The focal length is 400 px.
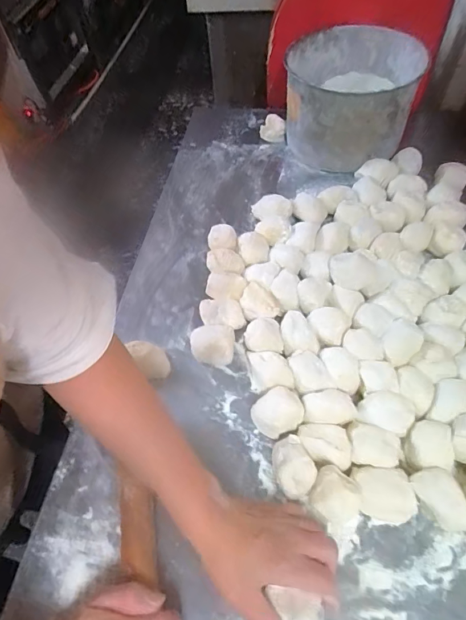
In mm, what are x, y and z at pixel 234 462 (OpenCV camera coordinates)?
(2, 168, 441)

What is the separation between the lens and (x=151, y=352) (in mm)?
498

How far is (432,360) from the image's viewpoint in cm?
44.7

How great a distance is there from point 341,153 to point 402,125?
0.097 metres

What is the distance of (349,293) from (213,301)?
0.175 metres

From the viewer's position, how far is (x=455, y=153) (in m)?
0.660

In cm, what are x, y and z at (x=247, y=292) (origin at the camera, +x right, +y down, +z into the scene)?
(1.9, -2.3, 52.7)

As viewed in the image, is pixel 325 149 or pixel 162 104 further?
pixel 162 104

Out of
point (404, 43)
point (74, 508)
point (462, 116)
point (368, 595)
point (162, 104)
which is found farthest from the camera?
point (162, 104)

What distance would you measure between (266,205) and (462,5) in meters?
0.484

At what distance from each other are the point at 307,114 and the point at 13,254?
0.508 metres

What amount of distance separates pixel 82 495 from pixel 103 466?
3.4 cm

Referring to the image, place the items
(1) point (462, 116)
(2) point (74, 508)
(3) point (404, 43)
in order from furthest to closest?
(1) point (462, 116), (3) point (404, 43), (2) point (74, 508)

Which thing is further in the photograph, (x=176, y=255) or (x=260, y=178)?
(x=260, y=178)

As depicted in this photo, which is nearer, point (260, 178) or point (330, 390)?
point (330, 390)

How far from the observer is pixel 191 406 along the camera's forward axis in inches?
18.81

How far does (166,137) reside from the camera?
84.94 inches

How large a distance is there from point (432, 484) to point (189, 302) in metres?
0.355

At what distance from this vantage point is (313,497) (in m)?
0.383

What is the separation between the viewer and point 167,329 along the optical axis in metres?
0.544

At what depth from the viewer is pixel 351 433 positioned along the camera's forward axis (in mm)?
421

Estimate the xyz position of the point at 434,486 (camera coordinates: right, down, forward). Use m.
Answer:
(0.189, 0.165, 0.377)

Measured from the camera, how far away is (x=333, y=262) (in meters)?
0.524
